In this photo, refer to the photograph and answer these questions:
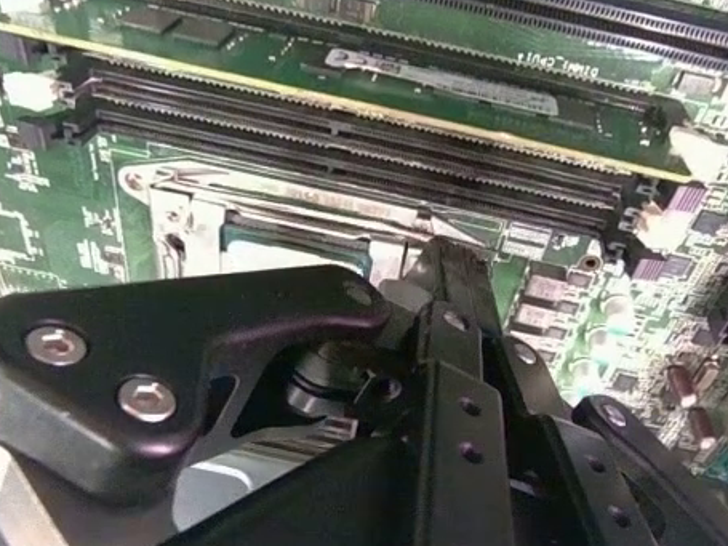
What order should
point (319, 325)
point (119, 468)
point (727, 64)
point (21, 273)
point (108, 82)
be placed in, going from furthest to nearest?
1. point (21, 273)
2. point (108, 82)
3. point (727, 64)
4. point (319, 325)
5. point (119, 468)

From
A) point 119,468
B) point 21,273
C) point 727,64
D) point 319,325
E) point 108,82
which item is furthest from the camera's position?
point 21,273

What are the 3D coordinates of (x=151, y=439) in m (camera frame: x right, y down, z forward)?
(-0.022, 0.017, 0.067)

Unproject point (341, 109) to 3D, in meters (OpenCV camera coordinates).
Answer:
(-0.005, -0.040, 0.160)

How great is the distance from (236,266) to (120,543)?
4.82 inches

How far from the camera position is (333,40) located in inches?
5.62

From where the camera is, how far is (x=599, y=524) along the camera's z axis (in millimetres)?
76

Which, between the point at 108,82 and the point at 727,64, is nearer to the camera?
the point at 727,64

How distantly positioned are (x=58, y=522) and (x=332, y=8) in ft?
0.386

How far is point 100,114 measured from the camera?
0.165 metres

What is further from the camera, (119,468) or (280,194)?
(280,194)

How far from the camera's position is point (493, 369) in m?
0.118

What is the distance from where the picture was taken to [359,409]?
0.108 m

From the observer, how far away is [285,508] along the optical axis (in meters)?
0.070

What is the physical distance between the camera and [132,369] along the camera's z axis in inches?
2.92

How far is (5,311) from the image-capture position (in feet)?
0.241

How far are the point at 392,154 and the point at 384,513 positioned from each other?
10.2 cm

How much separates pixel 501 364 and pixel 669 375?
0.328ft

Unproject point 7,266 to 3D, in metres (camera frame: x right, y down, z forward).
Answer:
(-0.115, -0.002, 0.211)

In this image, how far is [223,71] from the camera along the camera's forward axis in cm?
12.2

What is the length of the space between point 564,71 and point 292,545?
4.68 inches

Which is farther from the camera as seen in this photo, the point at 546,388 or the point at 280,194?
the point at 280,194

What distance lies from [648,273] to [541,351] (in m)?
0.052
